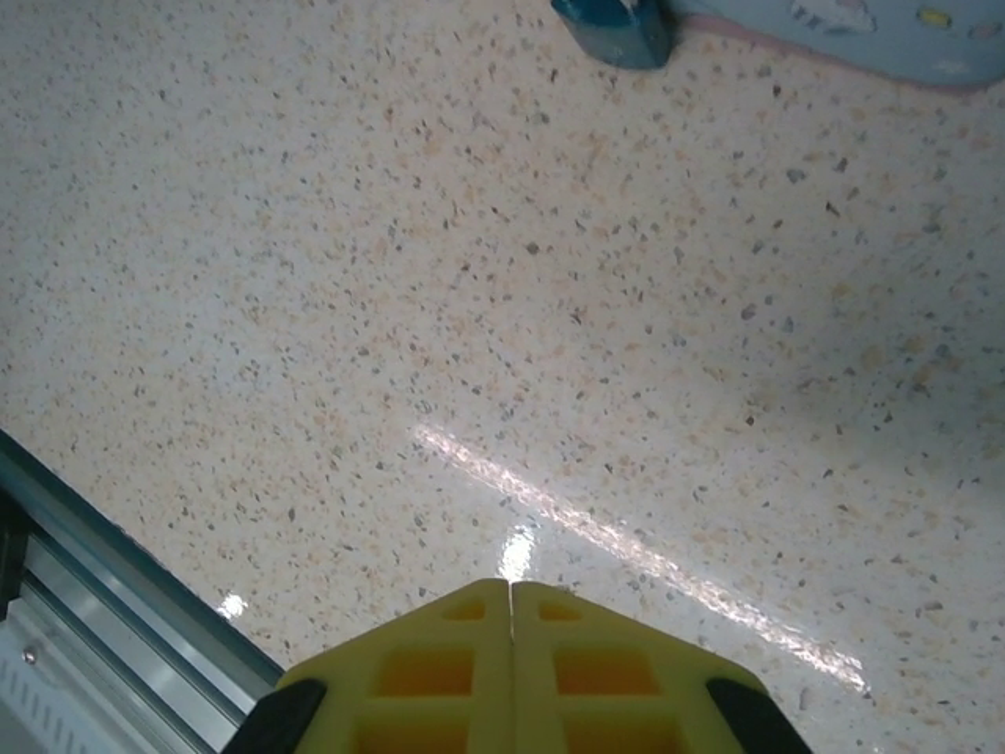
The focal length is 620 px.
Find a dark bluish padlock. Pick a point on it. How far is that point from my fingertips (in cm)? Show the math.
Where the fingertips would meet: at (514, 611), depth ≈ 9.3 cm
Dark bluish padlock: at (619, 35), depth ≈ 14.5 cm
Ahead = object depth − fingertip depth = 14.5 − 9.3 = 5.2 cm
Right of the fingertips ≈ 2.6 cm
Down from the fingertips ≈ -11.7 cm
Straight-line distance = √(ahead² + right² + down²) = √(5.2² + 2.6² + (-11.7)²) = 13.1 cm
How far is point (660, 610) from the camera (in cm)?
17.3
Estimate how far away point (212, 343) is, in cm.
24.5
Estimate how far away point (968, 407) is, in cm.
13.7
